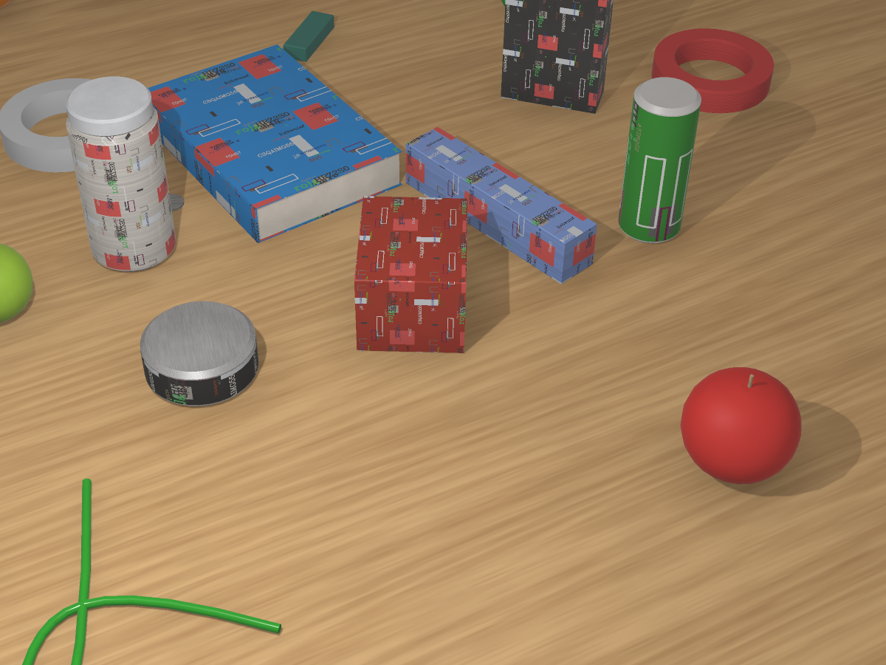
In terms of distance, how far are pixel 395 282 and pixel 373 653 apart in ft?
0.927

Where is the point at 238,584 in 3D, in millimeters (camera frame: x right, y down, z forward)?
(-133, 163, 908)

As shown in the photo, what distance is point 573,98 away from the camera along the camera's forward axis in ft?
4.303

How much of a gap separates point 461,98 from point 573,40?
0.126m

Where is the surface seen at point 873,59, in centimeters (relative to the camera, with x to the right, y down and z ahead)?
(43.0, -27.2, 139.5)

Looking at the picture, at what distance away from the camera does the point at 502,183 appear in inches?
45.68

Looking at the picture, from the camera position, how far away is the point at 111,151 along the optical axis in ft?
3.445

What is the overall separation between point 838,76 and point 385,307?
0.591 meters

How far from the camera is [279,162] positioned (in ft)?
3.907

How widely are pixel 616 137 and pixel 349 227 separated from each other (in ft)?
0.906

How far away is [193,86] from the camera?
1.276 meters

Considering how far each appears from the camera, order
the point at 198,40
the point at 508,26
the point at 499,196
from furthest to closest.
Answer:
the point at 198,40, the point at 508,26, the point at 499,196

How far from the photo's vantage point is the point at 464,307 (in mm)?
1039

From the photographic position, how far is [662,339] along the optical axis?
1086mm

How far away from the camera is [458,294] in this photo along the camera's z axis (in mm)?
1031

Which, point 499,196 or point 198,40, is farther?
point 198,40

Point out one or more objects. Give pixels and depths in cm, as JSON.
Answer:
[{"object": "box", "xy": [411, 275], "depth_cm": 102.9}, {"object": "jar", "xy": [120, 173], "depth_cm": 106.5}]

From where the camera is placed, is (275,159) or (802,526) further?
(275,159)
